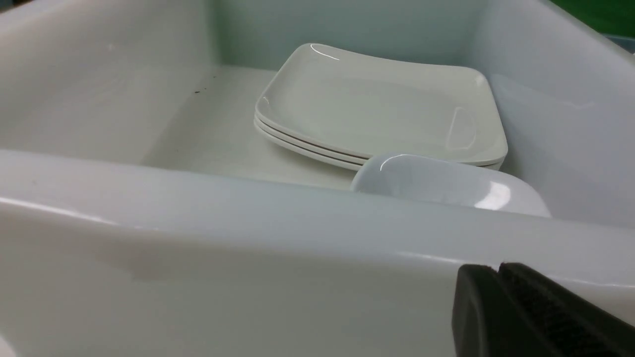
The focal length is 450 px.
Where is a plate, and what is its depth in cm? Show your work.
Position in the image: (367, 105)
Edge pixels: (265, 89), (501, 126)
Size in pixels = √((501 − 265)² + (126 − 89)²) = 239 px
Real size ≈ 23.9 cm
Distance = focal length × real size ÷ size in pixels = 450 × 23.9 ÷ 239 = 45.0 cm
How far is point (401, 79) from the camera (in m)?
0.53
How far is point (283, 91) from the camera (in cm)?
48.3
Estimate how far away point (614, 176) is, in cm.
28.4
